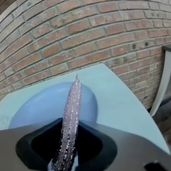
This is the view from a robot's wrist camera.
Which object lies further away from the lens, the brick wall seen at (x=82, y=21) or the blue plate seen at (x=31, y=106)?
the brick wall
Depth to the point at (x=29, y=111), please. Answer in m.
0.202m
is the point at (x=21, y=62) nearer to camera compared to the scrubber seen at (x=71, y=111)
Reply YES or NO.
NO
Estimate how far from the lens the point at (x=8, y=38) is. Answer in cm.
25.2cm
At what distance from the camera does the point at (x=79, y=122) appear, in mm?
87mm
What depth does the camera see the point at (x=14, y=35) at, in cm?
25.6cm
